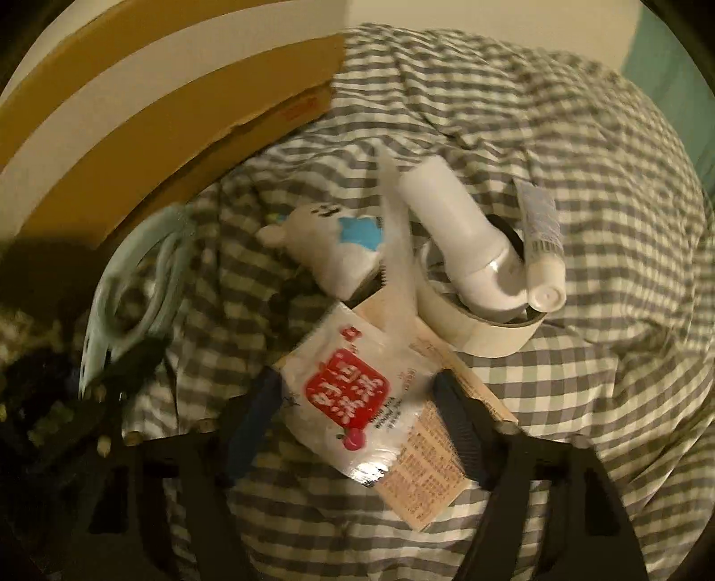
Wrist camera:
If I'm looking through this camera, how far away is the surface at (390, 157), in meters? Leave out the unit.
0.173

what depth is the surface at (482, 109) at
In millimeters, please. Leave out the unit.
175

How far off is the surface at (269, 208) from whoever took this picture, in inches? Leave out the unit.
6.4

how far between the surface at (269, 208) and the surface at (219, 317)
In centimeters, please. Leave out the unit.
7.5

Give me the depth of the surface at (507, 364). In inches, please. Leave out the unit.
5.4

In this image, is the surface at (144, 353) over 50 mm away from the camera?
yes

